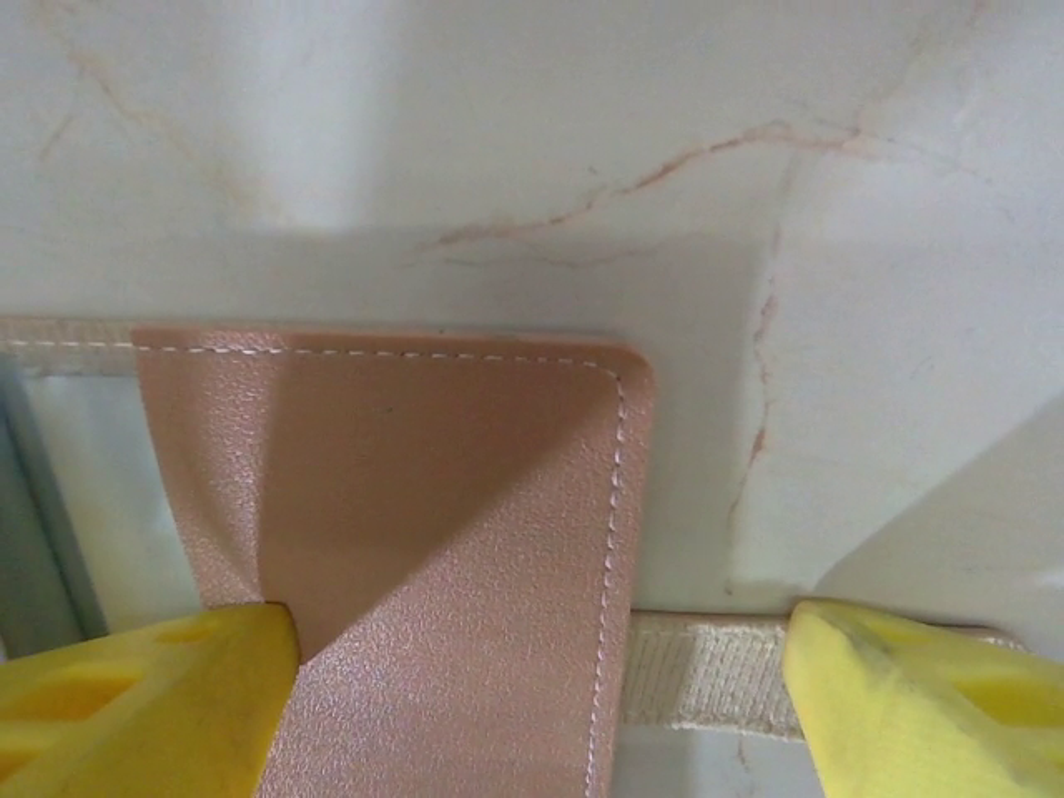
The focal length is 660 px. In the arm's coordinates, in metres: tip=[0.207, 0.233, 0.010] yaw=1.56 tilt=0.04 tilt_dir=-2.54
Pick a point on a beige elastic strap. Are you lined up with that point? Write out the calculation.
Beige elastic strap: pixel (715, 674)
Spot straight below the gripper: (538, 632)
Gap right in the picture ≈ 0.026 m
Gap up in the picture ≈ -0.007 m
Picture right, in the arm's axes = (cos(yaw), sin(yaw)) = (cos(1.56), sin(1.56)) = (0.011, 1.000)
Picture up, in the arm's axes = (-sin(yaw), cos(yaw)) = (-1.000, 0.011)
Move = gap right × picture right + gap up × picture up = 0.026 × (0.011, 1.000) + (-0.007) × (-1.000, 0.011) = (0.007, 0.026) m
New position = tip + move = (0.207, 0.233) + (0.007, 0.026) = (0.214, 0.259) m
Distance to move = √(0.007² + 0.026²) = 0.027 m
Lined up (within 0.02 m)? 0.027 ≥ 0.02, so no
